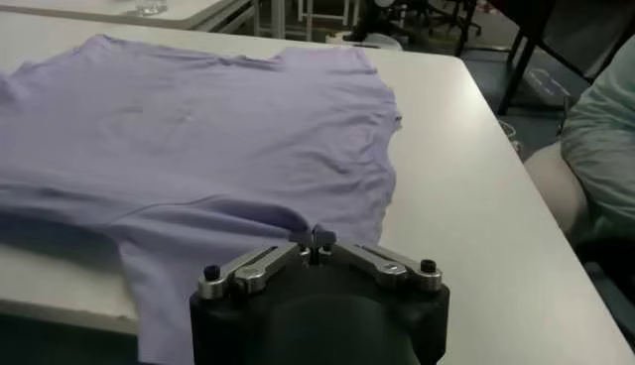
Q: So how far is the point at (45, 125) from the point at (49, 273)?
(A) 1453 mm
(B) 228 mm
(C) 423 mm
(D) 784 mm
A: (B) 228 mm
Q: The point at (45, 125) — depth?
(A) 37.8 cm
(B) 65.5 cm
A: (A) 37.8 cm
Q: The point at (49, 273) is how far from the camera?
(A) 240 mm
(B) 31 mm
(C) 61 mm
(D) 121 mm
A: (A) 240 mm
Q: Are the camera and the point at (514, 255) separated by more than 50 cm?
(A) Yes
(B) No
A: (B) No
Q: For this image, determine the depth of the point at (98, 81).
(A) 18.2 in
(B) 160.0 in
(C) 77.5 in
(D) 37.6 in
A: (A) 18.2 in
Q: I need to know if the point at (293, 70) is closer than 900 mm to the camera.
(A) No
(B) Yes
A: (B) Yes
